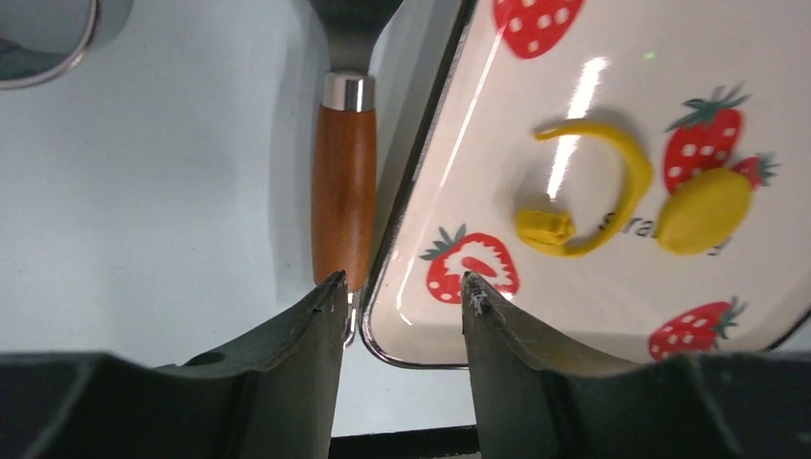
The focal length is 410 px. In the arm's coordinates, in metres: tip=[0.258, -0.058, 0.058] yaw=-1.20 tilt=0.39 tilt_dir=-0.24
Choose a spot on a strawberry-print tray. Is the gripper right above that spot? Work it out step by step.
Strawberry-print tray: pixel (677, 71)
Where the gripper would land: (387, 236)
Error right in the image ≈ 0.140 m
Error up in the image ≈ 0.058 m
Image right, in the arm's axes = (cos(yaw), sin(yaw)) = (cos(-1.20), sin(-1.20)) = (0.362, -0.932)
Image up, in the arm's axes = (-sin(yaw), cos(yaw)) = (0.932, 0.362)
Move = error right × image right + error up × image up = 0.140 × (0.362, -0.932) + 0.058 × (0.932, 0.362) = (0.105, -0.109) m
New position = tip + move = (0.258, -0.058) + (0.105, -0.109) = (0.363, -0.167) m
Distance to move = √(0.105² + (-0.109)²) = 0.151 m
Lined up (within 0.02 m)? 0.151 ≥ 0.02, so no
